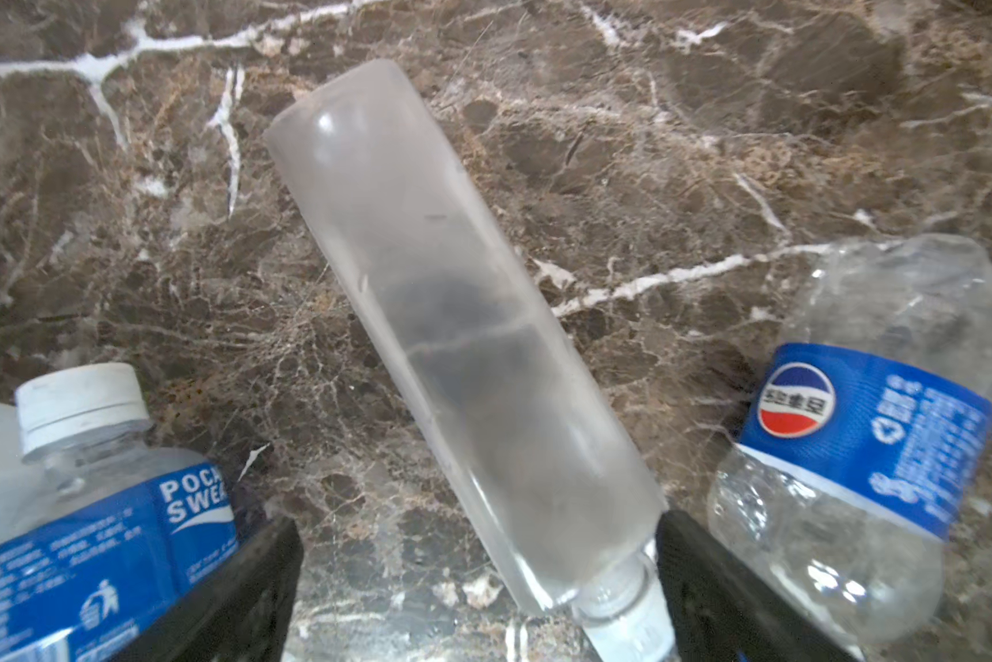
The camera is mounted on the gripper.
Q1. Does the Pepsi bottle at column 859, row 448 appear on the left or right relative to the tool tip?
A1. Right

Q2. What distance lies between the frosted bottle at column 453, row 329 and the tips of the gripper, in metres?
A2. Around 0.059 metres

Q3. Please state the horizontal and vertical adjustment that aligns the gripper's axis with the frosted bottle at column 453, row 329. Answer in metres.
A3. Left 0.009 metres, then up 0.024 metres

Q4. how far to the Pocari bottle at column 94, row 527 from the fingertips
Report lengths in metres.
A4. Around 0.110 metres

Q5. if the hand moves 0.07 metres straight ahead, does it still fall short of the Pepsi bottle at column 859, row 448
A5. No

